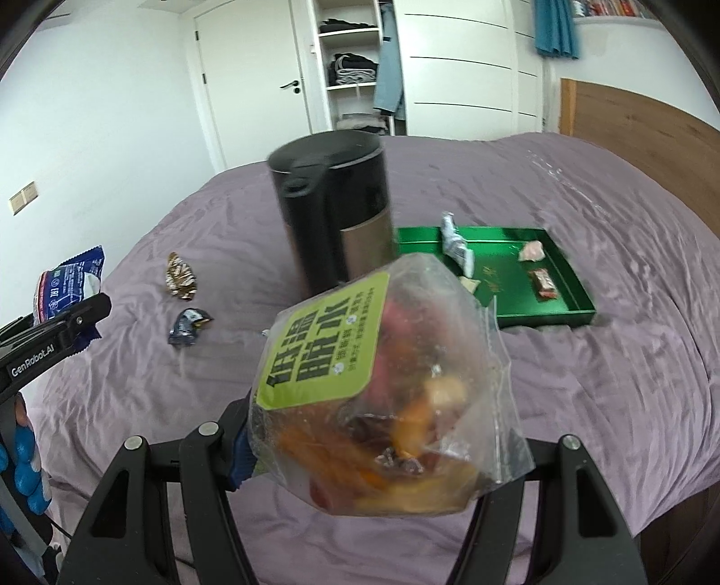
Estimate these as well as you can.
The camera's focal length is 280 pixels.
Operator: The gold-brown wrapper at [179, 281] or the dark blue wrapper at [189, 324], which one's closer?
Robot: the dark blue wrapper
Operator: Less than 20 cm from the camera: is that where the green label at [327, 345] is?
Robot: yes
Operator: Depth estimate for the point at [335, 316], please. Answer in centimetres.
Robot: 8.0 cm
Operator: How far is the point at [424, 145] from me, looking through this camera (centimetres)?
Robot: 95.9 cm
Operator: Distance from the dark blue wrapper at [189, 324] to the point at [335, 316] (centimetres)?
Robot: 35.7 cm
Operator: Now determine: the point at [302, 487] or the point at [214, 384], which is farther from the camera?
Robot: the point at [214, 384]
Operator: Please report how much more distance separates the camera from the point at [175, 133] than from the point at [123, 293]. Answer in centimetres.
Robot: 96.8 cm
